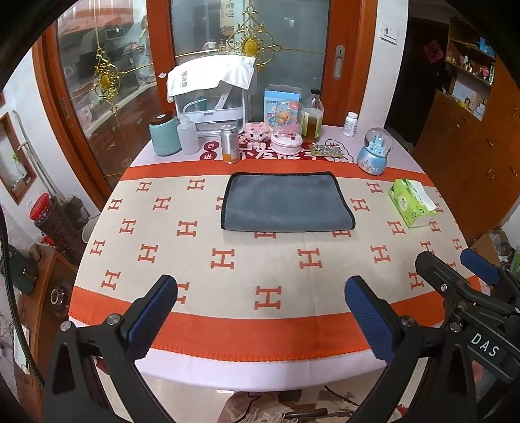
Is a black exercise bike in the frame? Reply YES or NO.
NO
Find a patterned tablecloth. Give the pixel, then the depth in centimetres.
x=227, y=254, 40 centimetres
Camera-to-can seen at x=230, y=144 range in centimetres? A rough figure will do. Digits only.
53
